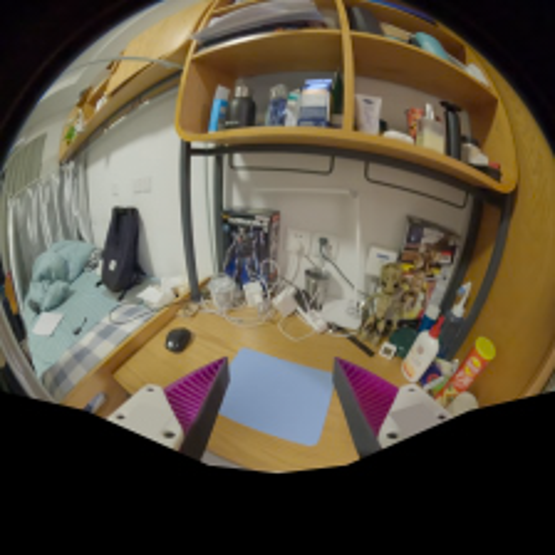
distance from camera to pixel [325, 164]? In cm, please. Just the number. 59.2
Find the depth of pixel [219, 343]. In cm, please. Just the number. 58.7
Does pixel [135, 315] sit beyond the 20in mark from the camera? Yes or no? yes
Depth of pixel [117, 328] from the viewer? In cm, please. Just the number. 60.3
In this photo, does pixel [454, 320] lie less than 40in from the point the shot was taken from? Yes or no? yes
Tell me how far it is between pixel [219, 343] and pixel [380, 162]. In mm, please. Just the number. 645
